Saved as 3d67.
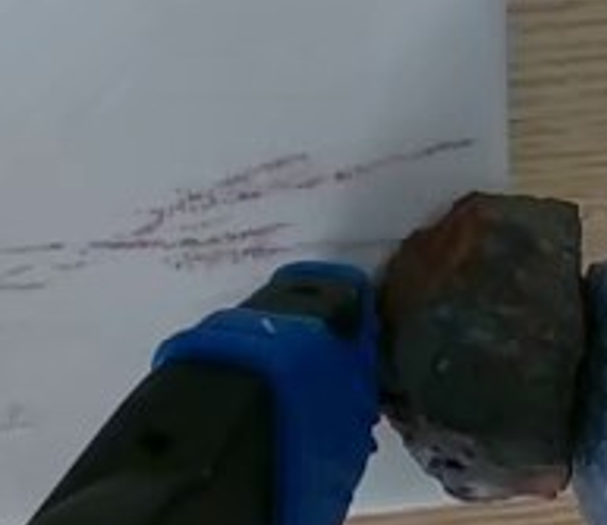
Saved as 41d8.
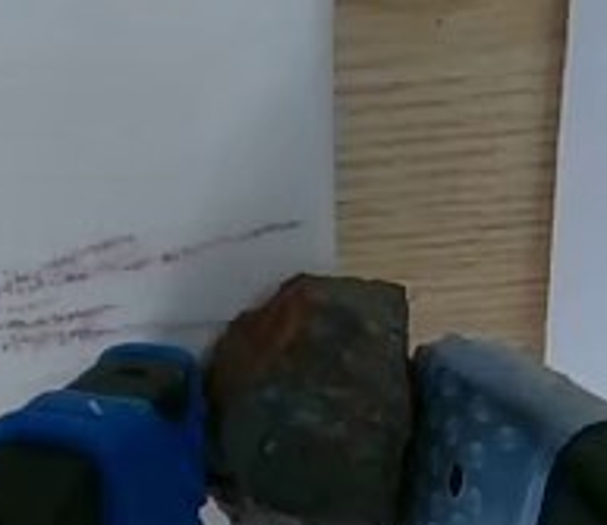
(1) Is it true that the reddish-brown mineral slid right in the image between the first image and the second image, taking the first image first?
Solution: no
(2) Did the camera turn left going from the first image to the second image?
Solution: no
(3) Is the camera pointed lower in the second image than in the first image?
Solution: no
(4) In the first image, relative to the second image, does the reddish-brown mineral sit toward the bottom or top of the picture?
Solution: top
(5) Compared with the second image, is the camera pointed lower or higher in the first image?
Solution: lower
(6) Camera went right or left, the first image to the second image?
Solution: right
